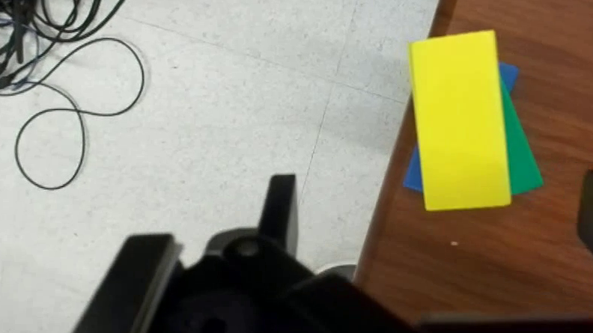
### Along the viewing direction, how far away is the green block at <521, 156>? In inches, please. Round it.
8 in.

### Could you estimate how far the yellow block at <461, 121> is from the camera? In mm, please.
185 mm.

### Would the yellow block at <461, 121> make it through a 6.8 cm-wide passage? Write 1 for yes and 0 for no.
1

